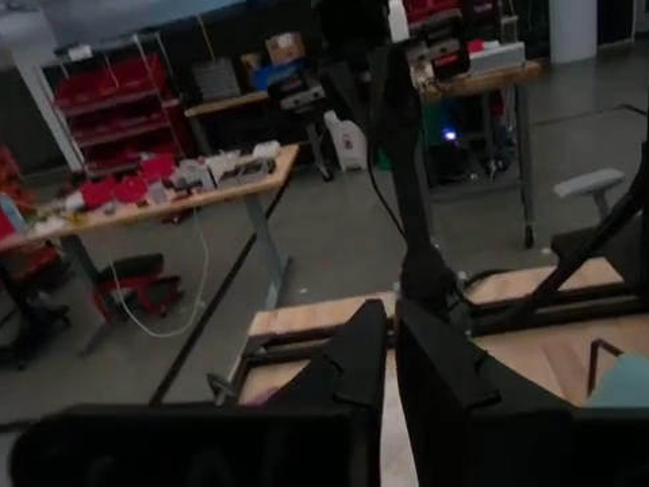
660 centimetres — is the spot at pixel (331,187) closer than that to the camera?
Yep
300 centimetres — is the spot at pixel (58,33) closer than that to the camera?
Nope
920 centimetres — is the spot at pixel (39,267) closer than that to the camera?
Yep
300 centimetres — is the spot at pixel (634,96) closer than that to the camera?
Nope
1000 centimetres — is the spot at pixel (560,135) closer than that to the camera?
Yep
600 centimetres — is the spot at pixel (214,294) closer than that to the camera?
Yep
